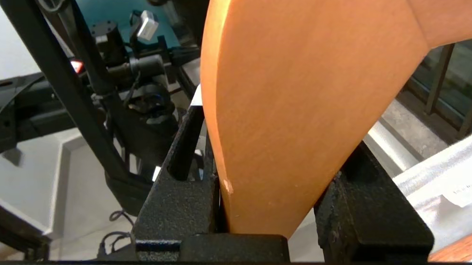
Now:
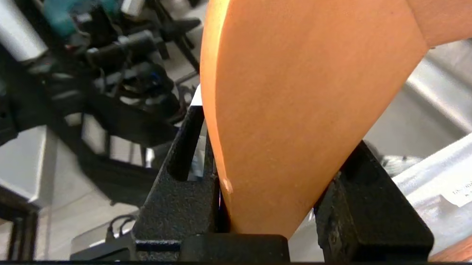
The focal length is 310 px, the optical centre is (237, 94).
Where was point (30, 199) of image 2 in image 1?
[44, 232]
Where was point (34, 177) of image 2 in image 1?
[48, 209]
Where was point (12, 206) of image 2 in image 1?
[25, 237]
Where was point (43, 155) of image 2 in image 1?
[57, 187]
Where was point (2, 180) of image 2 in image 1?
[22, 213]
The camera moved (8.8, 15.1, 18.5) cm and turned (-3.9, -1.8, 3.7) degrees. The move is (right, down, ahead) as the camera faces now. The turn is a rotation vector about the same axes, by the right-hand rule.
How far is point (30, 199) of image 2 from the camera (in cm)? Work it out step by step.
In image 1: (44, 232)
Lens distortion: small
With the camera's turn undone = (44, 232) rotated by (3.9, 1.8, -3.7) degrees = (71, 216)
Shift in x = 71 - 30 = 41 px
Pixels from centre = 71 - 237 = -166 px
Depth = (focal length * move right - pixels from centre * move ahead) / shift = (310 * 8.8 - (-166) * 18.5) / 41 = (2728 - (-3071)) / 41 = 5799 / 41 = 141.4 cm
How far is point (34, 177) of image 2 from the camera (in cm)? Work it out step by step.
In image 1: (48, 209)
Lens distortion: small
With the camera's turn undone = (48, 209) rotated by (3.9, 1.8, -3.7) degrees = (72, 195)
Shift in x = 72 - 34 = 38 px
Pixels from centre = 72 - 237 = -165 px
Depth = (focal length * move right - pixels from centre * move ahead) / shift = (310 * 8.8 - (-165) * 18.5) / 38 = (2728 - (-3052.5)) / 38 = 5780.5 / 38 = 152.1 cm
